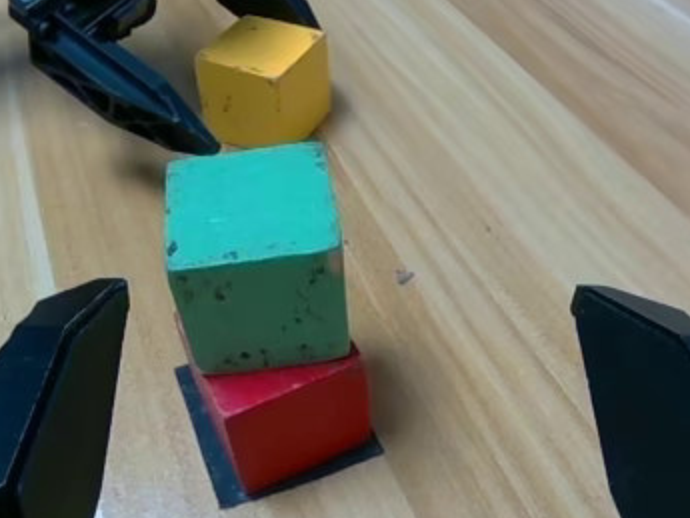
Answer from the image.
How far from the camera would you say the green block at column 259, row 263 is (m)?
0.175m
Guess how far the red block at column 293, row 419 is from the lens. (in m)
0.205m
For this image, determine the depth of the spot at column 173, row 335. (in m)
0.262m
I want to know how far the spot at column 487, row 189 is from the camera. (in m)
0.304m
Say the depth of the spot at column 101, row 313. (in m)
0.112m
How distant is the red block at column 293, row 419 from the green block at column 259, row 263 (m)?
0.051m
